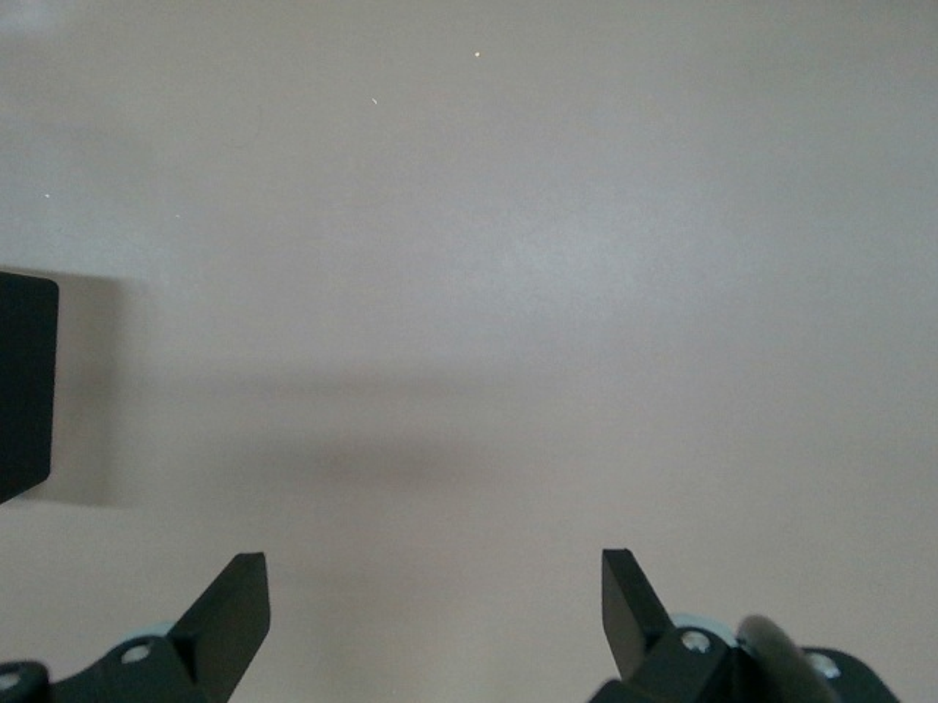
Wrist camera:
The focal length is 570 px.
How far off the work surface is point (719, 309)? 0 millimetres
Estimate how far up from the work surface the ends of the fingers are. 443 millimetres
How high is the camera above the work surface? 602 millimetres
